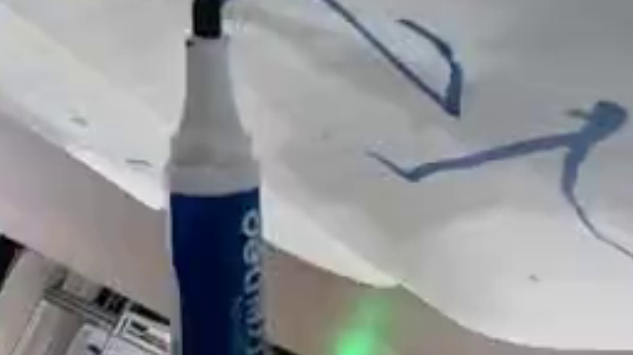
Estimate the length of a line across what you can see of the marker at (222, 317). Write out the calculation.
Actual size ~ 1.2 cm
Edges: (179, 319), (265, 316)
Size in the image = sqrt((265 - 179)**2 + (319 - 316)**2) = 86 px
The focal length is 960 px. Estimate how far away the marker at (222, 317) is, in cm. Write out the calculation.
Distance from the camera = focal length * actual size / size in the image = 960 * 1.2 / 86 = 13.4 cm
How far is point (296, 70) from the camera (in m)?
0.151
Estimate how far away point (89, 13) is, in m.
0.169
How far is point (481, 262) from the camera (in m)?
0.200
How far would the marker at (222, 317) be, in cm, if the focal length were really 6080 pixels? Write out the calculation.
Distance from the camera = focal length * actual size / size in the image = 6080 * 1.2 / 86 = 84.8 cm
